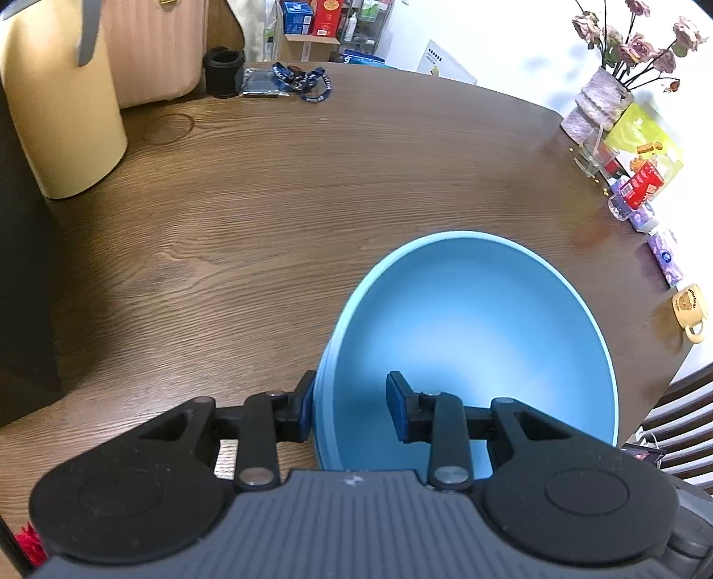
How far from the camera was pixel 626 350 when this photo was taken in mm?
392

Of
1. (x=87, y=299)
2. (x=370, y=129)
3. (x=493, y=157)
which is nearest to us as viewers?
(x=87, y=299)

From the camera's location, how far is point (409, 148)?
0.449 metres

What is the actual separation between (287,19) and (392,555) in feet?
6.760

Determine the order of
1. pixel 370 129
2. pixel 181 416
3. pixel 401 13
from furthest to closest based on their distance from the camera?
pixel 401 13 → pixel 370 129 → pixel 181 416

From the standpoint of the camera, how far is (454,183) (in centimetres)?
43.8

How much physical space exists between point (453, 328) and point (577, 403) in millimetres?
83

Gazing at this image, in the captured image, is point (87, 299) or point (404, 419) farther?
point (87, 299)

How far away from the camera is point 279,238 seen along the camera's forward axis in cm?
32.6

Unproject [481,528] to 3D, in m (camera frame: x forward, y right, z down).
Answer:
(0.044, 0.022, 0.040)

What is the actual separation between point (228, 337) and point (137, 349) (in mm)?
85

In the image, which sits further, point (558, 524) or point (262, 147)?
point (262, 147)

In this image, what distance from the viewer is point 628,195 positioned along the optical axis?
52.0 centimetres

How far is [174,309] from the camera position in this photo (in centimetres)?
26.7

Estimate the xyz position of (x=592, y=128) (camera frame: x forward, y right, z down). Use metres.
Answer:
(0.629, 0.631, -0.446)

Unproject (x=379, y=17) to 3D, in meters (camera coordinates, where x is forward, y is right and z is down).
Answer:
(1.504, 0.151, -1.707)

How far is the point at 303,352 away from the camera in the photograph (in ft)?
0.923

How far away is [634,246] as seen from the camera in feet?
1.811

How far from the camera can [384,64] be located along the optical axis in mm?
1600

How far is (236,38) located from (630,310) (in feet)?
3.066

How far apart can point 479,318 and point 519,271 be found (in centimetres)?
3.5

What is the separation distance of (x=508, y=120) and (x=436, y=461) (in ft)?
2.528
